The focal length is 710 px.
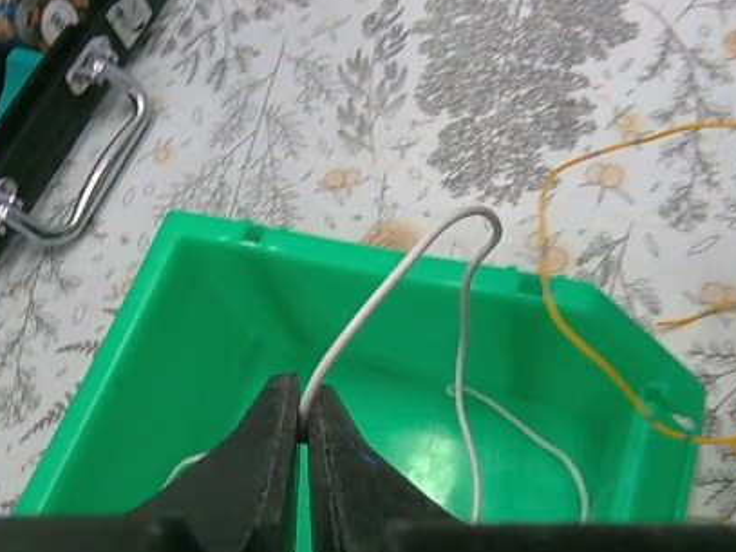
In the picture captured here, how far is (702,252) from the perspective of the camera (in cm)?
28.7

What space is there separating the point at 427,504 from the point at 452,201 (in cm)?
24.5

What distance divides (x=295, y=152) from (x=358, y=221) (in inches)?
2.15

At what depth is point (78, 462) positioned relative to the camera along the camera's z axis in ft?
0.661

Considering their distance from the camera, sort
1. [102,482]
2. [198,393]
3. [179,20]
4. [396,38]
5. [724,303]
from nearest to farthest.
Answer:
[102,482] → [198,393] → [724,303] → [396,38] → [179,20]

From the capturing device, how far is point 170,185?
35.3 centimetres

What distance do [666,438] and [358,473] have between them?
0.153 metres

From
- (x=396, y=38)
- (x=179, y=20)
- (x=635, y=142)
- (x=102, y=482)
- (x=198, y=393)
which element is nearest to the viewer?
(x=102, y=482)

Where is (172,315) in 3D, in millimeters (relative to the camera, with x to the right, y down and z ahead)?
(-66, 13, 234)

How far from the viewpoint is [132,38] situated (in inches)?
15.51

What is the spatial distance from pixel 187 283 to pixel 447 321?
88 mm

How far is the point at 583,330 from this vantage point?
205 millimetres

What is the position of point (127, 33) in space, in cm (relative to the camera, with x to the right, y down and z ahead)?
(-13.4, -13.4, 38.9)

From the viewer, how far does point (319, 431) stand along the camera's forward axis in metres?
0.108

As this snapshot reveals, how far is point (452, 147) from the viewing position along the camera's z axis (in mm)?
333

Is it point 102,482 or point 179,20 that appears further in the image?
point 179,20

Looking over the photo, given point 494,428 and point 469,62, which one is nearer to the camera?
point 494,428

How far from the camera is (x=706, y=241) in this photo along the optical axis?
0.289 meters

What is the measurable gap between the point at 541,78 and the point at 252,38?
0.522 ft

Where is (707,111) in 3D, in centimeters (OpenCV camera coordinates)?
(14.5, -7.0, 31.9)

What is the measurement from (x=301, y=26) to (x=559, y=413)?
0.832ft

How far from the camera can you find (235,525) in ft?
0.235
